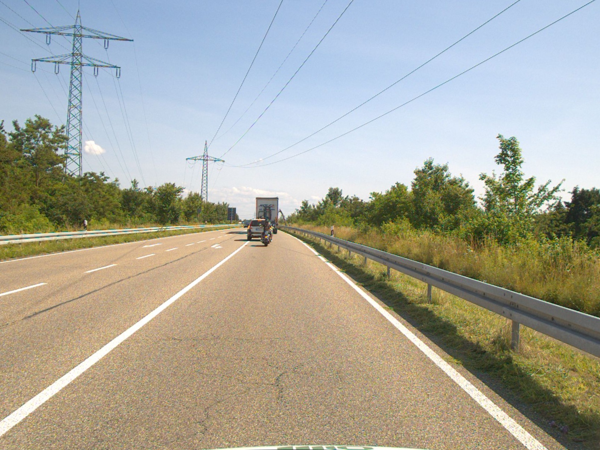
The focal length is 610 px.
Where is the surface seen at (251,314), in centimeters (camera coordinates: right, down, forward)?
(-76, 135, 960)

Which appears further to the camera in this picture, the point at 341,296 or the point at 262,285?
the point at 262,285

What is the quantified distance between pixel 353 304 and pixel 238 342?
12.2ft

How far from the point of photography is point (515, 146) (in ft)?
80.7

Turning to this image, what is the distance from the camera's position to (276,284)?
13.9 meters

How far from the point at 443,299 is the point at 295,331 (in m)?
3.70

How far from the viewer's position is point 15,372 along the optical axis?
5891 mm

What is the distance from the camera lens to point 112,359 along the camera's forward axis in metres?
6.54

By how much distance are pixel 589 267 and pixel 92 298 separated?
9.78 m

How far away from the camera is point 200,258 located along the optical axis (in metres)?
22.5

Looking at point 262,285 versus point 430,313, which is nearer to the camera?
point 430,313

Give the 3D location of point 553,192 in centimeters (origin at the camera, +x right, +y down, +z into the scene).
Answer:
(1615, -200, 3875)

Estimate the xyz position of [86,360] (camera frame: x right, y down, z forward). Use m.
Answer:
(-2.25, 1.36, 6.37)

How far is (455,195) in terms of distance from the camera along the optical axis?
3982 centimetres

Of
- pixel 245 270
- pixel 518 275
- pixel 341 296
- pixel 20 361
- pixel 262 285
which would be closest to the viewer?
pixel 20 361

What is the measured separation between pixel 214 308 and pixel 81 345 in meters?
3.41

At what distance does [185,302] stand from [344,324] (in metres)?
3.39

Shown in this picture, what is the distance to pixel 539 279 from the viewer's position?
14.5m

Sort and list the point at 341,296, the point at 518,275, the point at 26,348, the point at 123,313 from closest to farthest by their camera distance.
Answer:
the point at 26,348, the point at 123,313, the point at 341,296, the point at 518,275

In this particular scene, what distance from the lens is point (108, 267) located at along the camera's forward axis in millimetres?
17998

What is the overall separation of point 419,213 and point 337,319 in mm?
32622

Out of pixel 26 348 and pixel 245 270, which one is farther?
pixel 245 270

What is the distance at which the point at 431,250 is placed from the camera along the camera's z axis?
24.2 meters
